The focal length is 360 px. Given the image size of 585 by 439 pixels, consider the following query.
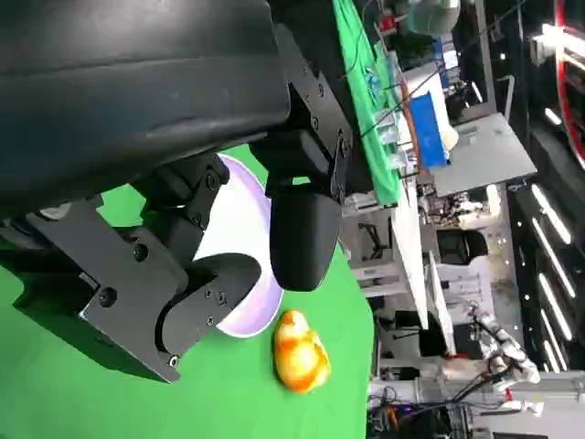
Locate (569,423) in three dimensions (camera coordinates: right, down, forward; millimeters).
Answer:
(1289, 968, 1691)

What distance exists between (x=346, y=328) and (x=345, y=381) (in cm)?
10.0

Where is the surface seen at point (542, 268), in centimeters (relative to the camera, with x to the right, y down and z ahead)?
(268.0, 52.2, 389.7)

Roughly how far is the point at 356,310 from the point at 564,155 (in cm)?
443.8

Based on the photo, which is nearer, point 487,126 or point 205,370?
point 205,370

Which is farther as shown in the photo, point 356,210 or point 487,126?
point 487,126

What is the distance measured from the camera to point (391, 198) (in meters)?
1.15

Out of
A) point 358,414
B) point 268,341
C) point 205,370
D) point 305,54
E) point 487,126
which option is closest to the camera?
point 205,370

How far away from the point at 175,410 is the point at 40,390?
111mm

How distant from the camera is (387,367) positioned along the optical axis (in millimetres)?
2258

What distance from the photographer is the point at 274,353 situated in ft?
1.45

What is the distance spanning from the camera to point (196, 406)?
1.011 feet

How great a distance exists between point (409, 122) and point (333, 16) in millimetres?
418

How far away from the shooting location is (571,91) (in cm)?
397.7

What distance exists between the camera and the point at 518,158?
138.0 cm

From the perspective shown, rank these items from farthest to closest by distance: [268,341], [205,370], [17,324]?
[268,341] > [205,370] > [17,324]

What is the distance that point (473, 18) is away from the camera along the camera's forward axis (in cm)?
383.9

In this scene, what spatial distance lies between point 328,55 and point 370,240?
246.3 centimetres

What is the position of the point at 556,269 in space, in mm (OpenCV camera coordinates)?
(2727, 513, 3753)

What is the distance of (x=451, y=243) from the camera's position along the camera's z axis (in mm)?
2912

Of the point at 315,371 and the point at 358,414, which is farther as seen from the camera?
the point at 358,414

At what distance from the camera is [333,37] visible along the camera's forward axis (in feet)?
3.07

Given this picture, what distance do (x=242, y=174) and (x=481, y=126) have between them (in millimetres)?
1458
